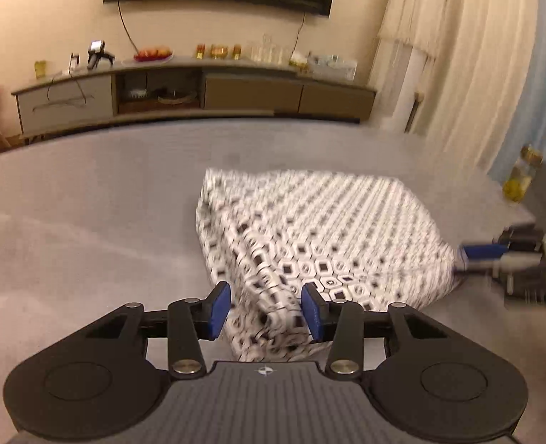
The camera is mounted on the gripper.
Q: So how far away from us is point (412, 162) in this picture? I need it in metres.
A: 0.471 metres
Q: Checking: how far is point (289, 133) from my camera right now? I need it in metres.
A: 0.458 metres
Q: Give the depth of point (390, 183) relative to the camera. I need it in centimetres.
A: 28.1 centimetres
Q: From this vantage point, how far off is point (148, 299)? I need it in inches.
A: 6.8 inches
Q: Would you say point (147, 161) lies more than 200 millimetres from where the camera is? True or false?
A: true
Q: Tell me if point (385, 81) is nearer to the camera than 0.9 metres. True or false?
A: false
